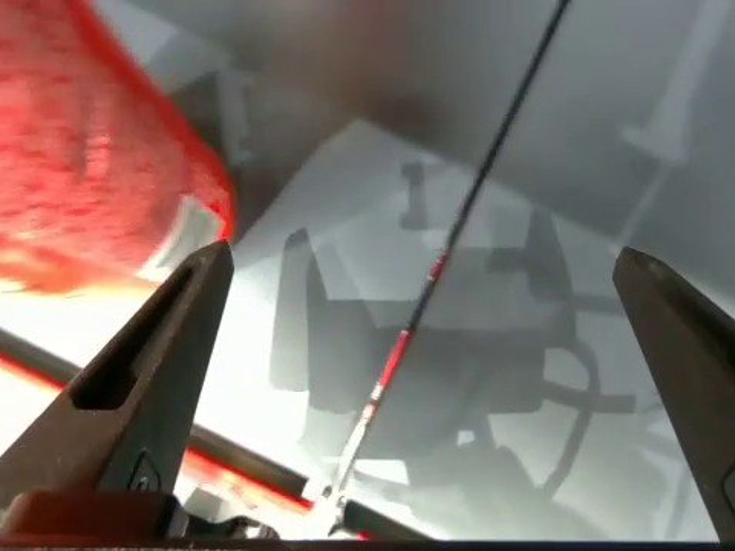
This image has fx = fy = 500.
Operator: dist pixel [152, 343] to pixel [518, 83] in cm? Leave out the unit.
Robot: 17.7
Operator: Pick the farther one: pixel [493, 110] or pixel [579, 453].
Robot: pixel [493, 110]
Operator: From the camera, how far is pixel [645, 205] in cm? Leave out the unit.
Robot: 19.3
